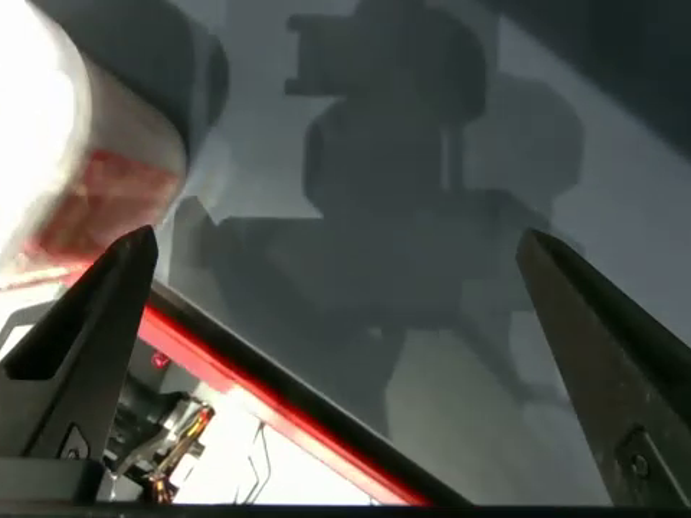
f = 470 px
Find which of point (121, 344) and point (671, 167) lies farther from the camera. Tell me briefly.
Point (671, 167) is further.
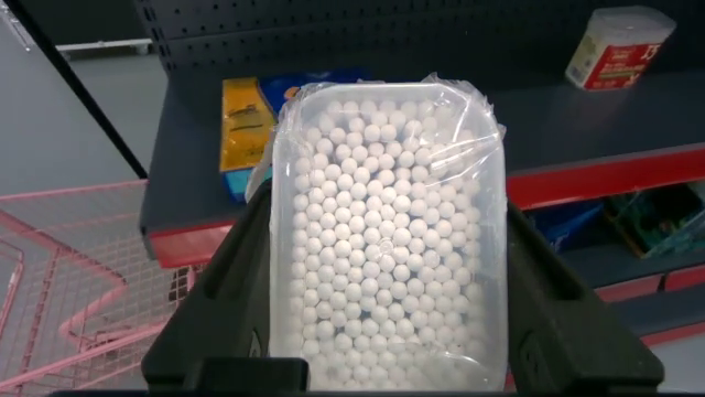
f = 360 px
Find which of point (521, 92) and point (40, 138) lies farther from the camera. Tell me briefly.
Point (40, 138) is further.
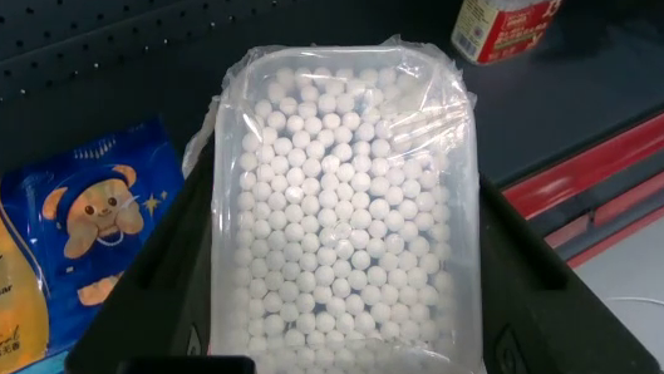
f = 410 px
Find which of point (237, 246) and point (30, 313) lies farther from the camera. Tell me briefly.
Point (30, 313) is further.
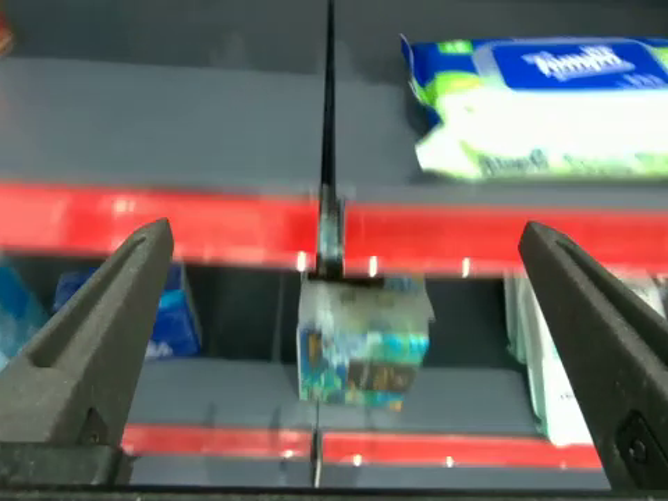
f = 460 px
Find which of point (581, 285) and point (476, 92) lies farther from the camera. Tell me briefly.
Point (476, 92) is further.
